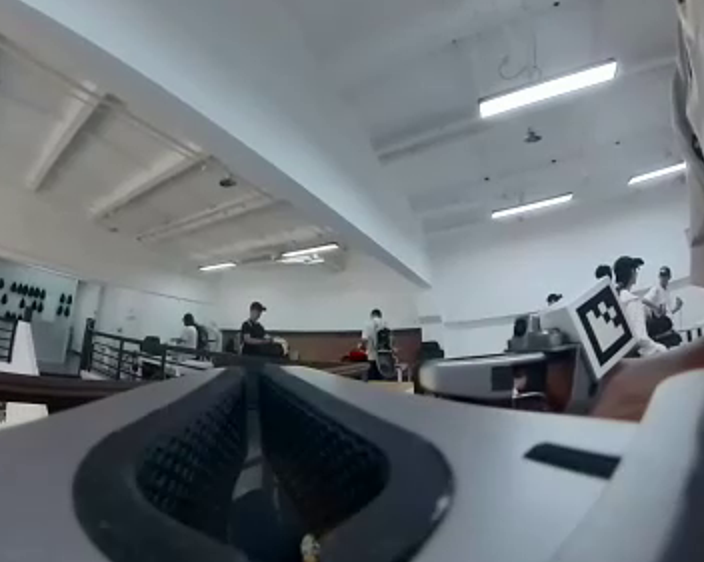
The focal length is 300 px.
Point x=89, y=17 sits 0.55 meters from the camera.
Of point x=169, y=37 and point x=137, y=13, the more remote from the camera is point x=169, y=37.
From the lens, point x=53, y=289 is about 4.87 meters away.
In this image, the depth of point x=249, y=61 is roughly 1.54 meters.
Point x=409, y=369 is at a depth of 6.11 meters.
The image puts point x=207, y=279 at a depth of 6.53 meters.
